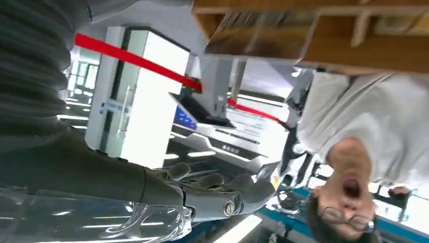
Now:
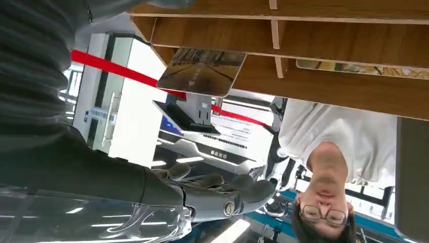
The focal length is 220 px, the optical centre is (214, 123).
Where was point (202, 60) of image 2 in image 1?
[259, 23]
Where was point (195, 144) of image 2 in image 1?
[207, 138]
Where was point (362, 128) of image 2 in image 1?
[390, 125]
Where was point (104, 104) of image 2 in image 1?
[120, 96]
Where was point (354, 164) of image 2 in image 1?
[379, 163]
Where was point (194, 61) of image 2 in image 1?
[249, 24]
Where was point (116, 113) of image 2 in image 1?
[131, 106]
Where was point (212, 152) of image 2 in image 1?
[224, 147]
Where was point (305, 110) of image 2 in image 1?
[329, 102]
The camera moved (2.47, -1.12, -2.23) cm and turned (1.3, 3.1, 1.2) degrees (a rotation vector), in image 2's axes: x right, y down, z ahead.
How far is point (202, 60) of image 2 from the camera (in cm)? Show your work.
In image 1: (259, 23)
Lens distortion: small
Corrected for the turn = (259, 23) rotated by (-1.3, -3.1, -1.2) degrees = (244, 29)
Disparity in x = 244 - 202 = 42 px
Pixels from centre = 244 - 214 = 30 px
Depth = (focal length × move right - pixels from centre × move ahead) / disparity = (220 × 2.47 - 30 × (-2.23)) / 42 = (543.4 - (-66.9)) / 42 = 610.3 / 42 = 14.5 cm
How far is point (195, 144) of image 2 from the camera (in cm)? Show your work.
In image 1: (207, 138)
Lens distortion: small
Corrected for the turn = (207, 138) rotated by (-1.3, -3.1, -1.2) degrees = (195, 143)
Disparity in y = 143 - 144 = -1 px, too small to triangulate
Depth ≈ 781.4 cm
